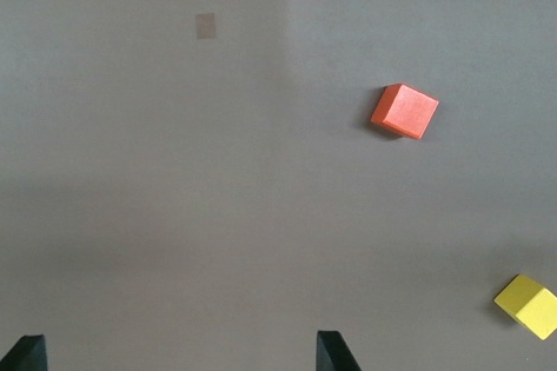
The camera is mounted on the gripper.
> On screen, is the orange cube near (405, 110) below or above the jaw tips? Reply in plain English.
In the photo, the orange cube near (405, 110) is above the jaw tips.
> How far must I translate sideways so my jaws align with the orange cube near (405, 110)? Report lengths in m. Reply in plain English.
The left/right gap between the gripper fingers and the orange cube near (405, 110) measures 0.230 m right.
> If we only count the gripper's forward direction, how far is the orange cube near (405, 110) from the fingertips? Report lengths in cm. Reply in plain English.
The forward offset of the orange cube near (405, 110) from the gripper's fingertips along the tool axis is 36.8 cm.
